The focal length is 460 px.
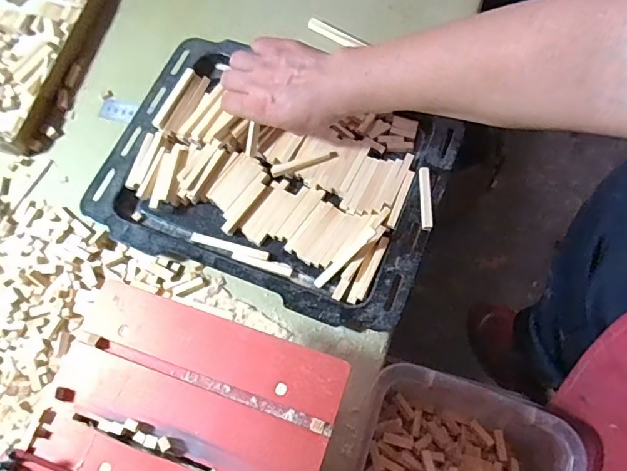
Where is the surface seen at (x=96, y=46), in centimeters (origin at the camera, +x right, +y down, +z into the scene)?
(-28.3, -24.6, 60.2)

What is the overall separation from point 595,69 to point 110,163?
45.7cm

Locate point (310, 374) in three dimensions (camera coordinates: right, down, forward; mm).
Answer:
(-2, 96, 319)

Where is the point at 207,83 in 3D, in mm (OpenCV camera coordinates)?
(-124, -177, 541)

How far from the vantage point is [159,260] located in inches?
18.96

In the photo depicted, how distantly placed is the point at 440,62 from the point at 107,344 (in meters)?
0.31

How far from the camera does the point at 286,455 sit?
0.30 meters

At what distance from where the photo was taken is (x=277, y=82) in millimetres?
437

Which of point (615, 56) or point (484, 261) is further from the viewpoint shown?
point (484, 261)

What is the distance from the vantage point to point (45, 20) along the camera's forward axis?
1.971 feet

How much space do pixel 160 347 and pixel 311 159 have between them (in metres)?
0.25

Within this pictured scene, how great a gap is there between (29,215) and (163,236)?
161 millimetres

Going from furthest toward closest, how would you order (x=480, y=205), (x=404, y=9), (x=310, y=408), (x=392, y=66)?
(x=480, y=205) → (x=404, y=9) → (x=392, y=66) → (x=310, y=408)

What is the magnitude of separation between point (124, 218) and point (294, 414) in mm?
292

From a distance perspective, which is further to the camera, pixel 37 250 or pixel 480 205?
pixel 480 205

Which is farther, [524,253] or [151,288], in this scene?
[524,253]

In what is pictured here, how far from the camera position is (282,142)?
0.50m

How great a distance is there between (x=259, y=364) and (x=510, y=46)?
26.3 centimetres

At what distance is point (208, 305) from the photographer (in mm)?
463

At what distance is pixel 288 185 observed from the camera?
0.50 meters

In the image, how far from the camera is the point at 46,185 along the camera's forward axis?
52.9 centimetres

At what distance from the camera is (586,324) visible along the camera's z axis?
38.1 cm

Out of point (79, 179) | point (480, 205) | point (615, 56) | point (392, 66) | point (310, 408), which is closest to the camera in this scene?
point (615, 56)
